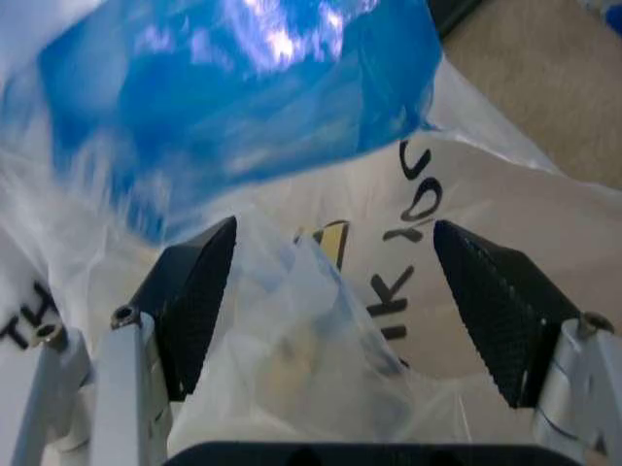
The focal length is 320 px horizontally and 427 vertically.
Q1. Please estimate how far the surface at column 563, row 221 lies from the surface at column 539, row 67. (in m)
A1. 0.310 meters.

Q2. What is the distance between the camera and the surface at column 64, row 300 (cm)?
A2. 23.2 centimeters.

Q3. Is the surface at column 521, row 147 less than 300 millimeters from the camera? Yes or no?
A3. No.

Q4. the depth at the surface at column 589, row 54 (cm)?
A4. 67.8 centimeters.

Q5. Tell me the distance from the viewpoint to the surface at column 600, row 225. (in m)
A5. 0.549 meters.

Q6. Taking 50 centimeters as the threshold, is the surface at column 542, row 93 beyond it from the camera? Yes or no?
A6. Yes.

